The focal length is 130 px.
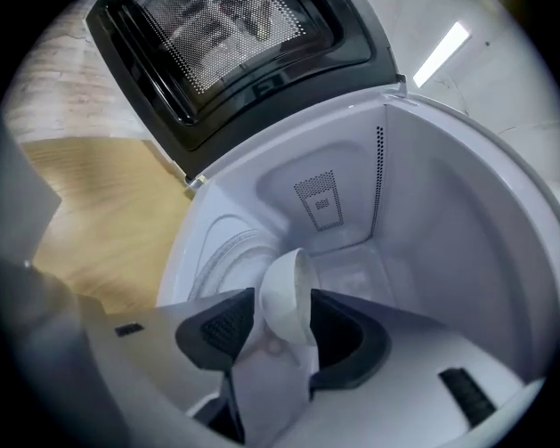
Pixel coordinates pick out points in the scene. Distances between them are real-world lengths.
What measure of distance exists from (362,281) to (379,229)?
0.378 feet

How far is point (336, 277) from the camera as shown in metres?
0.27

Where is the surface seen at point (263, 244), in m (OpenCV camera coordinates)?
(-0.022, 0.029, 0.185)

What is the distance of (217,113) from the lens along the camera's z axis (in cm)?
9.5

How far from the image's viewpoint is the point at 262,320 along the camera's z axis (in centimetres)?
12.6

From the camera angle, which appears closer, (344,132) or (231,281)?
(344,132)

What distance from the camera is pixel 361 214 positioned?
20.4 cm

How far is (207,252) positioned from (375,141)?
0.18 meters

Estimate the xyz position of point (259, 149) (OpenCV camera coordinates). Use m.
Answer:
(-0.019, -0.070, 0.115)

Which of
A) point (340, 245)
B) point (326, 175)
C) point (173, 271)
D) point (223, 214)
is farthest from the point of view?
point (340, 245)

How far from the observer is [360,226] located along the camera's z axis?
23.5cm

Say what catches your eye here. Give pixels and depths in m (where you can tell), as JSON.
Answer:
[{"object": "glass turntable", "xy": [221, 260]}, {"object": "white bowl", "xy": [281, 284], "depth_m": 0.105}]

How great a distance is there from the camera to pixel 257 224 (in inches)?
7.47

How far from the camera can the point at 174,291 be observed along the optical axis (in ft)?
0.24

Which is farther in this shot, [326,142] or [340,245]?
[340,245]

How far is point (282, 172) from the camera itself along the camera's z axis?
0.14m

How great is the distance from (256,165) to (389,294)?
1.018ft

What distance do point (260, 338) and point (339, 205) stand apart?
0.709 ft
